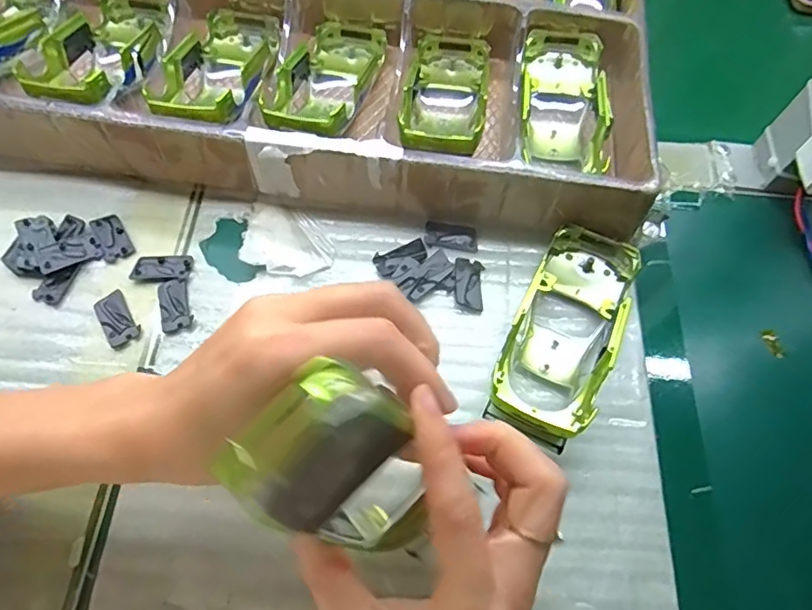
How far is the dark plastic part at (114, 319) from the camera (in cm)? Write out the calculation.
Edges: (104, 297), (127, 343)
Real size: about 3.0 cm
Size in the image = sqrt((127 - 104)^2 + (343 - 297)^2) = 51 px
Focal length: about 540 px
Depth = focal length * real size / size in the image = 540 * 3.0 / 51 = 31.8 cm
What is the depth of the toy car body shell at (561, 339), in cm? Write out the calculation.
Edges: (602, 237), (528, 437)
Real size: about 12.0 cm
Size in the image = sqrt((602 - 528)^2 + (437 - 237)^2) = 213 px
Depth = focal length * real size / size in the image = 540 * 12.0 / 213 = 30.4 cm
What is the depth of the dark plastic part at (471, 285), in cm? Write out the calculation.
Edges: (469, 260), (467, 310)
Real size: about 3.1 cm
Size in the image = sqrt((469 - 467)^2 + (310 - 260)^2) = 50 px
Depth = focal length * real size / size in the image = 540 * 3.1 / 50 = 33.5 cm
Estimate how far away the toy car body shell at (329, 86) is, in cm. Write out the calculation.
Edges: (352, 24), (292, 130)
Real size: about 8.2 cm
Size in the image = sqrt((352 - 292)^2 + (130 - 24)^2) = 122 px
Depth = focal length * real size / size in the image = 540 * 8.2 / 122 = 36.3 cm
